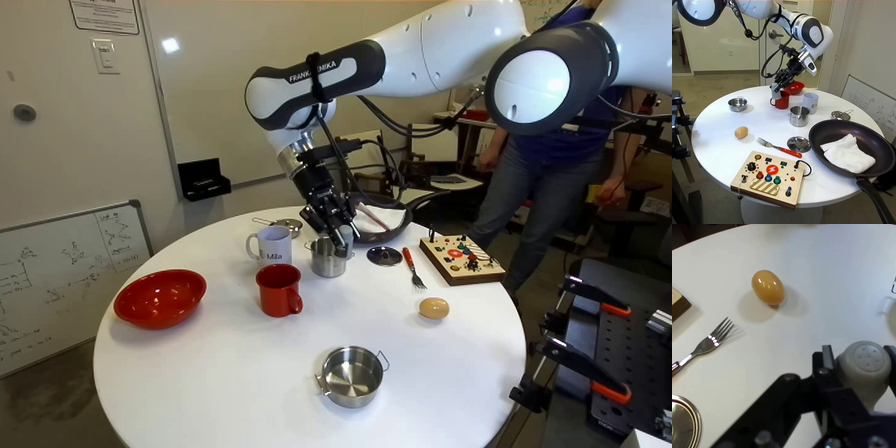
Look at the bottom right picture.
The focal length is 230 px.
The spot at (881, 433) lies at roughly 0.073 metres from the camera.
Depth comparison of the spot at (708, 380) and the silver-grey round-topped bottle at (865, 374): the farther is the spot at (708, 380).
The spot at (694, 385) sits 0.332 metres from the camera.
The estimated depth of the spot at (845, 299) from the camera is 0.364 metres.
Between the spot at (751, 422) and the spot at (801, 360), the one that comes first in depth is the spot at (751, 422).
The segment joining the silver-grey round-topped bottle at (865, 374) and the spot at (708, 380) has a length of 0.260 metres.
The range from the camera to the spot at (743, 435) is 0.086 metres.
